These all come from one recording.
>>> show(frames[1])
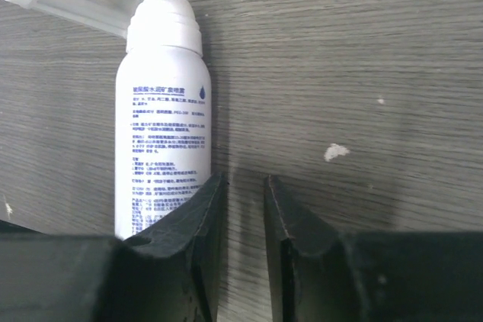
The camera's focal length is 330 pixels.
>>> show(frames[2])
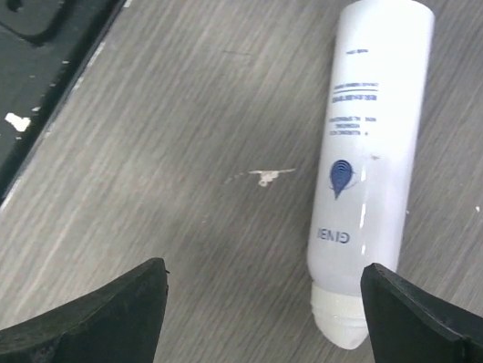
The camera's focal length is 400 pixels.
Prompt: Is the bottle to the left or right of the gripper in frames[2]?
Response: right

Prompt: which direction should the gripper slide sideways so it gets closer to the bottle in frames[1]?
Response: left

